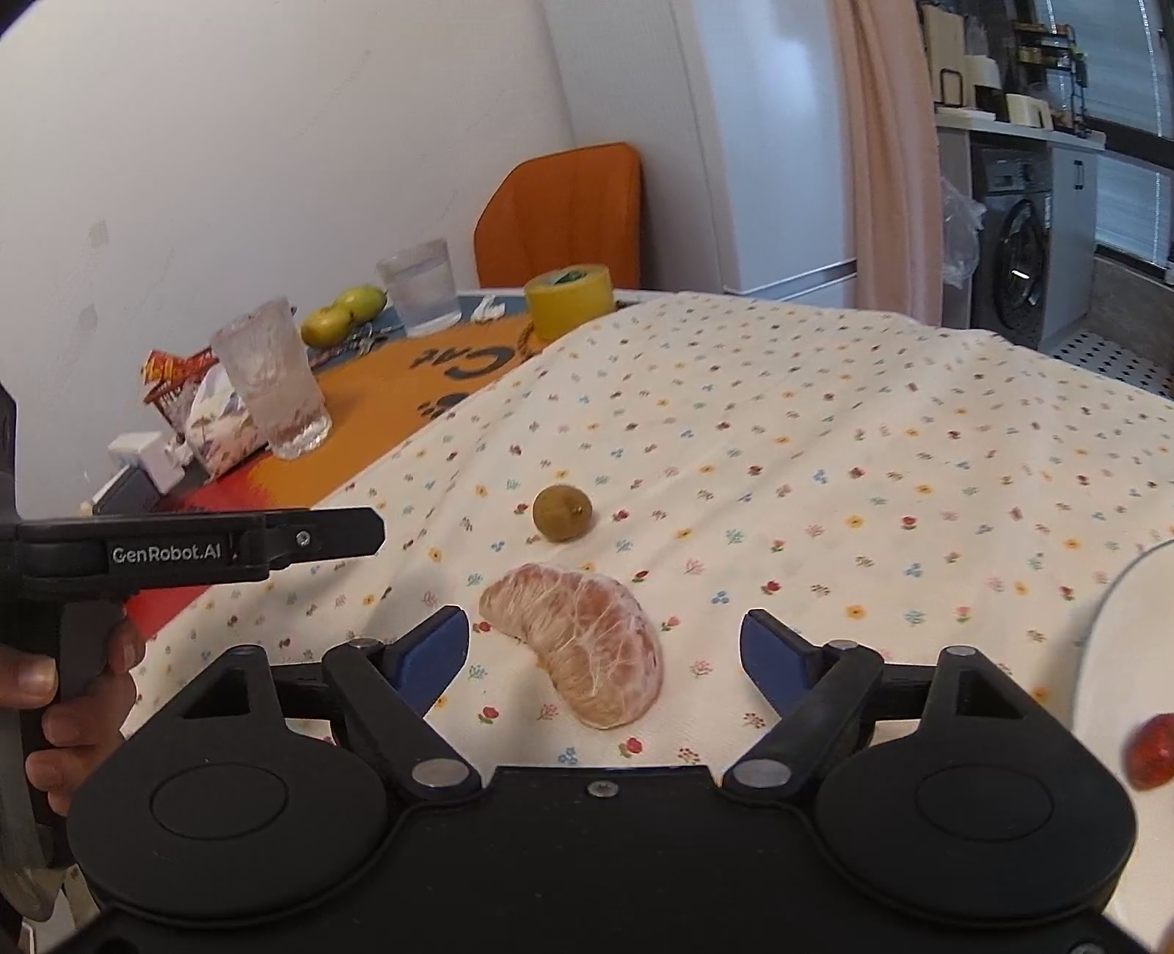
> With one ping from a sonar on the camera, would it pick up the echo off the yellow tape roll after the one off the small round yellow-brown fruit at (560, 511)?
yes
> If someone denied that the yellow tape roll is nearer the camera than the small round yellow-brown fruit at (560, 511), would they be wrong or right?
right
